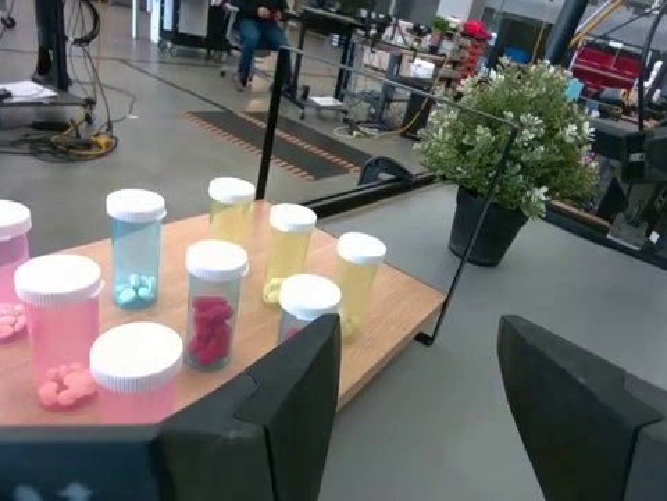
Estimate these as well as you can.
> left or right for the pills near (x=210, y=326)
left
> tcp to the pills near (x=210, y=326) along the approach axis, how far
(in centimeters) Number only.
9.5
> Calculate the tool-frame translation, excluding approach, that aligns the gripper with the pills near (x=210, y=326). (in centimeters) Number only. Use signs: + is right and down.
(-9.2, 5.0)
